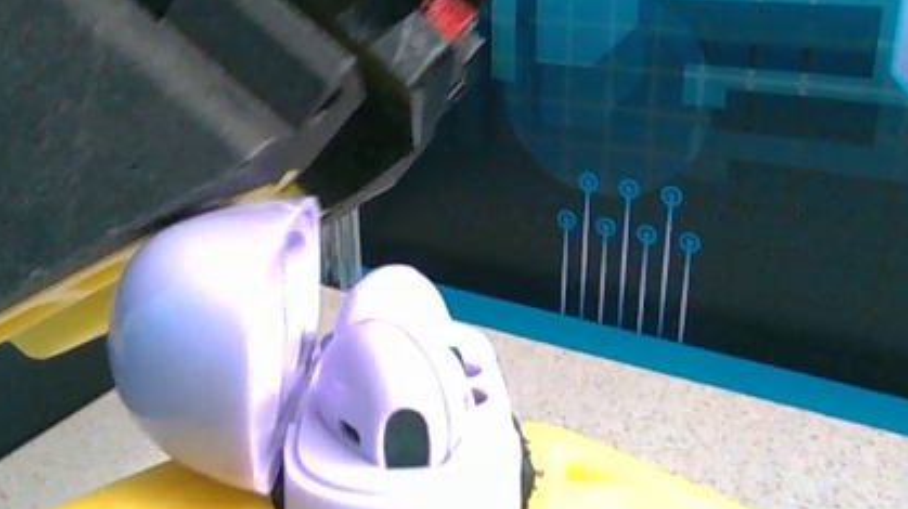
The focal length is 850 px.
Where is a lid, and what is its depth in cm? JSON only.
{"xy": [215, 308], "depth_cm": 6.7}
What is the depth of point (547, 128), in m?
0.76
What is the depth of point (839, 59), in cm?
61.2
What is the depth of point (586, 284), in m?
0.78
